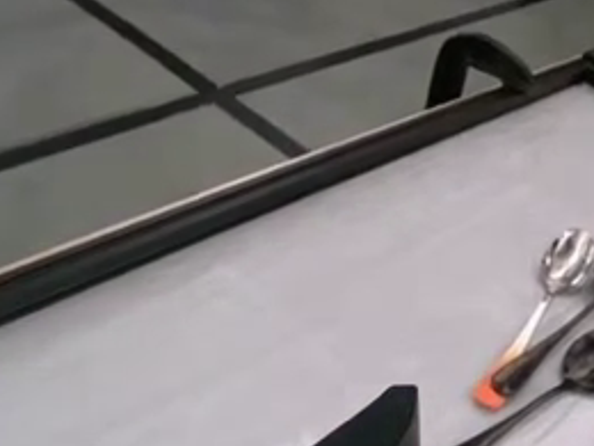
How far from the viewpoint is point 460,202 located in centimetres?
54.6

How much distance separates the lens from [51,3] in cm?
273.5

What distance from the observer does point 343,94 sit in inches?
95.06

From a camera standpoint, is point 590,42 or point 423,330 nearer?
point 423,330

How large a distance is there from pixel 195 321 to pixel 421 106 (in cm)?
206.7

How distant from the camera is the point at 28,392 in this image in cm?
39.2

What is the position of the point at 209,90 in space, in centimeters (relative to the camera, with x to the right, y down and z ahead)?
(-24.6, -39.1, 236.9)

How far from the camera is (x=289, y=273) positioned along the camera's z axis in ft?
1.546

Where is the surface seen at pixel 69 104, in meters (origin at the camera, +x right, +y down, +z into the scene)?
(-0.600, -0.318, 2.244)

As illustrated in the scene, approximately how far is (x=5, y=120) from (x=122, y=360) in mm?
1889

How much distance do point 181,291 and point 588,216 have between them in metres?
0.307

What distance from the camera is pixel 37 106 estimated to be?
221.8cm

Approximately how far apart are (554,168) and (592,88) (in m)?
0.175

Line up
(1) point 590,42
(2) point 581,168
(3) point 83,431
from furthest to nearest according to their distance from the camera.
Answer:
(1) point 590,42 → (2) point 581,168 → (3) point 83,431

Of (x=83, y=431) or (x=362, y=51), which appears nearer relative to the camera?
(x=83, y=431)

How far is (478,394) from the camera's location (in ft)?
1.299

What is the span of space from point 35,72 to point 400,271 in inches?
82.37

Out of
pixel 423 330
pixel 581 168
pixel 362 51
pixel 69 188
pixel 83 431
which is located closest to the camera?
pixel 83 431

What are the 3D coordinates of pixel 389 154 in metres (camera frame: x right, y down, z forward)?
(0.073, -0.053, 0.579)

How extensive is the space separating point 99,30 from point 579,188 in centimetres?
227.3

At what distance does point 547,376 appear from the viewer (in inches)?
16.24

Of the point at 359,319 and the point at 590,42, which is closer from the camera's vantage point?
the point at 359,319

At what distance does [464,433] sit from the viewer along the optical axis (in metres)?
0.379
